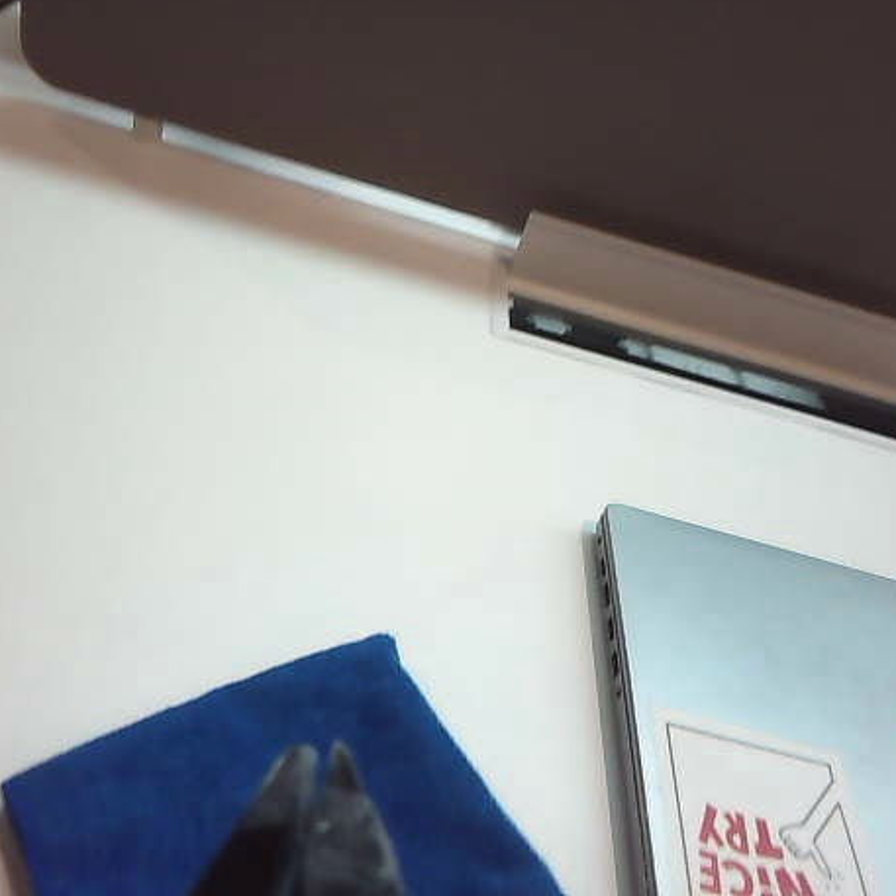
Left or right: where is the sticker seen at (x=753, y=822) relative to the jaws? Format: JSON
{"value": "right"}
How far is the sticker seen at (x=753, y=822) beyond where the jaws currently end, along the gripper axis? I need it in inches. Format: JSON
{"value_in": 6.8}
